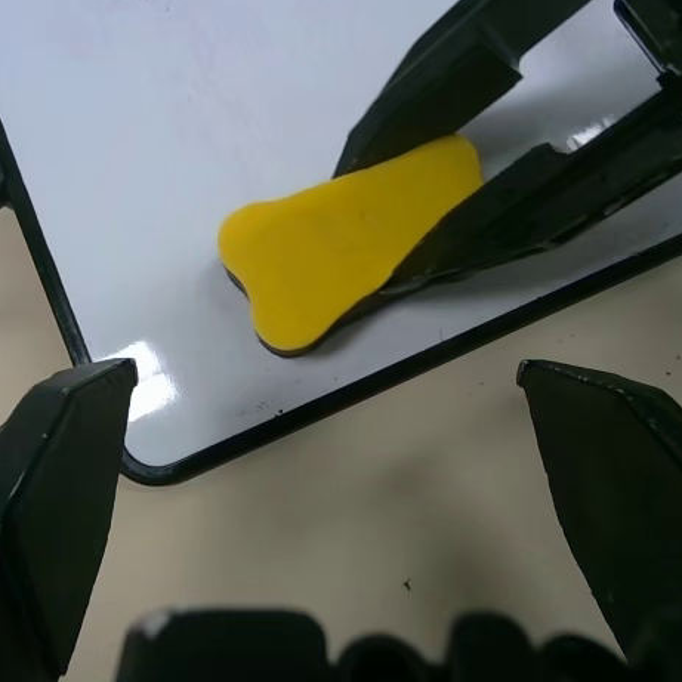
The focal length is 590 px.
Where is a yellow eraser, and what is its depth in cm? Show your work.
Location: (306, 253)
Opposite edges: (246, 292), (481, 179)
Size in the image = √((481 - 246)² + (292 - 179)²) = 261 px
Physical size ≈ 6.3 cm
Depth = focal length · physical size / size in the image = 590 · 6.3 / 261 = 14.2 cm
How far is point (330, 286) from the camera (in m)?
0.135
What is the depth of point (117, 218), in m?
0.162
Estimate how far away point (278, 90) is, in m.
0.171
